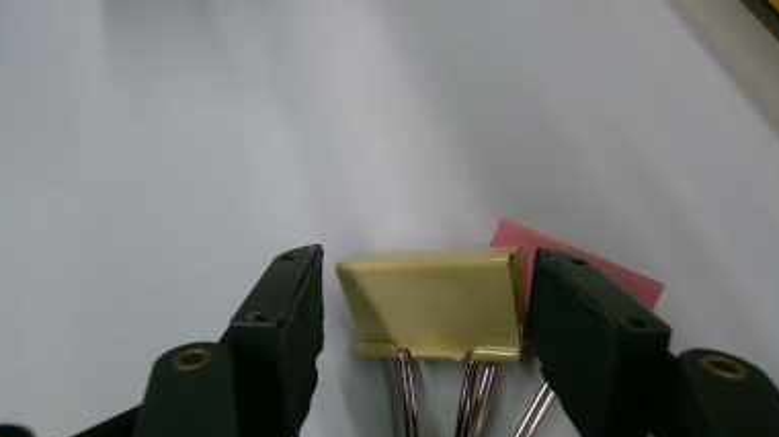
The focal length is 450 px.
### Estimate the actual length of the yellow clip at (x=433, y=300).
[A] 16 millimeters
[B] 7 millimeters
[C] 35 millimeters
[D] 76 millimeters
[C]

